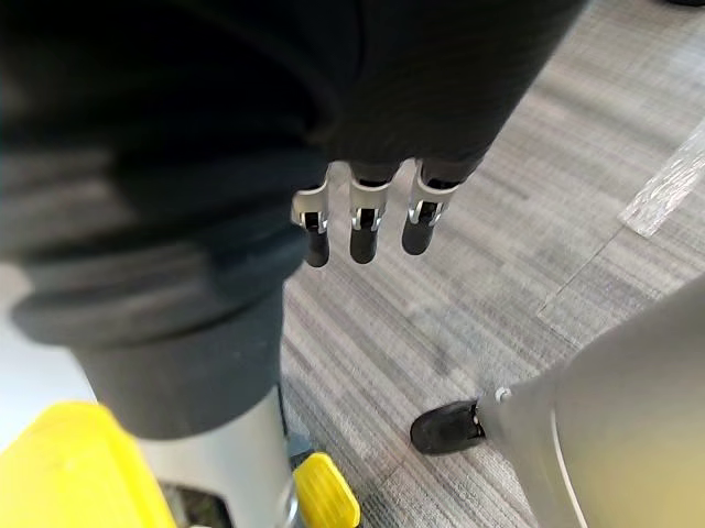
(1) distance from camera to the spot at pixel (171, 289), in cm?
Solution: 5.4 centimetres from the camera.
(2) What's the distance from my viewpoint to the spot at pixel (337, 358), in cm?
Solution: About 62.7 centimetres from the camera.
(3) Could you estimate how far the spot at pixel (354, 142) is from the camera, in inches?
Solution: Maybe 2.8 inches.
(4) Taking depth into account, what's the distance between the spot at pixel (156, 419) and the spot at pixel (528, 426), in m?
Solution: It's about 0.194 metres.
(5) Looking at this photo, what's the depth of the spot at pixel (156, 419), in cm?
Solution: The depth is 6.1 centimetres.
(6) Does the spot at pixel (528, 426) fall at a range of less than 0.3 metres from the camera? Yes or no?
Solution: yes
